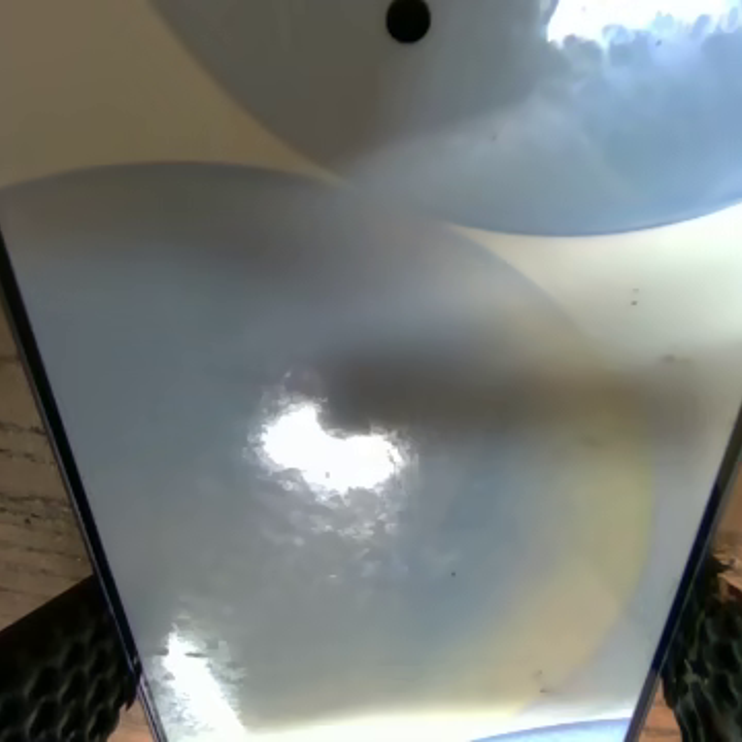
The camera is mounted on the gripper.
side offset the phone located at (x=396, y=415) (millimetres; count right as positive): 3
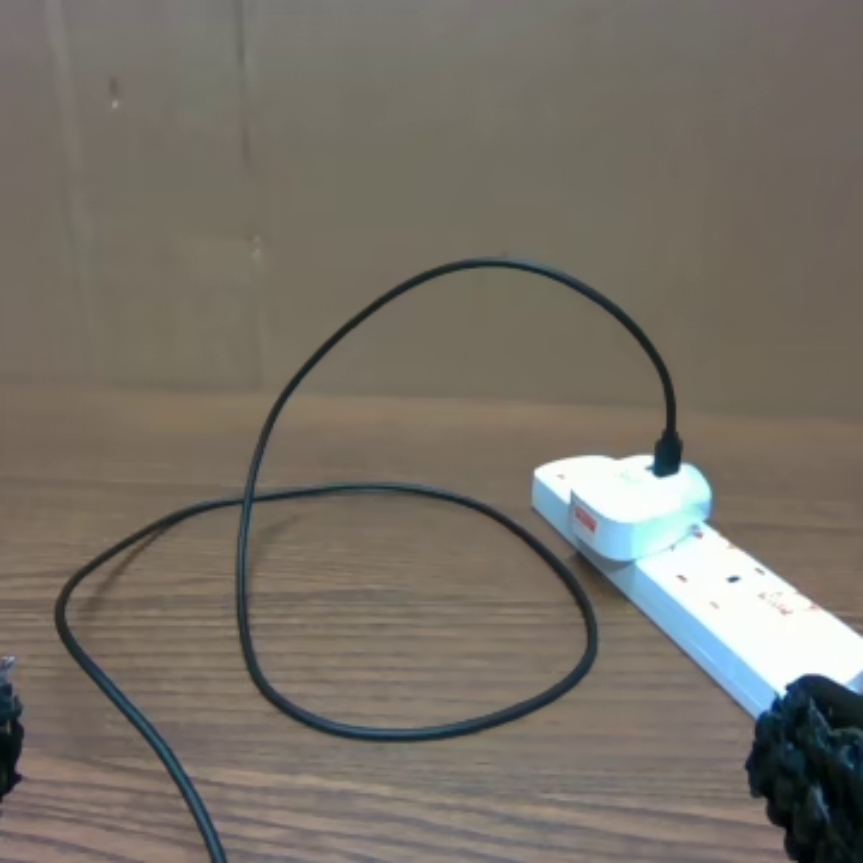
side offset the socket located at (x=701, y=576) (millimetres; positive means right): 141
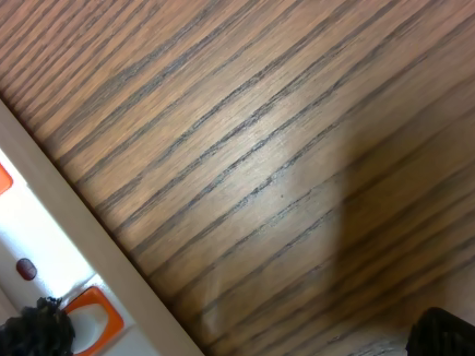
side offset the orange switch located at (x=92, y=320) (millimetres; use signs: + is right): -45
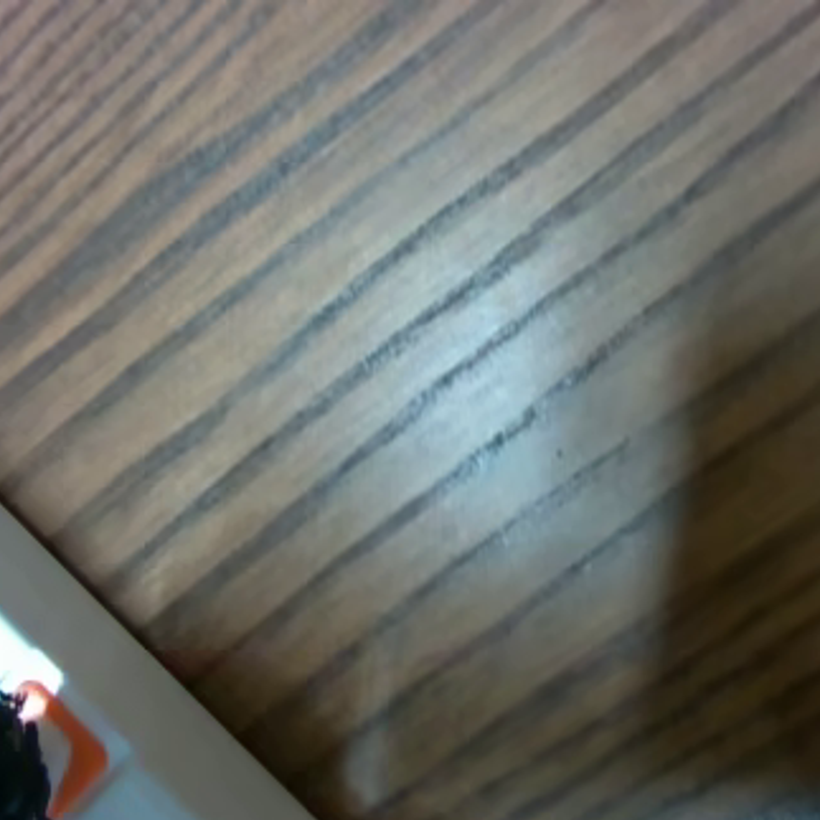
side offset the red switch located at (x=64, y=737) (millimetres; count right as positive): -50
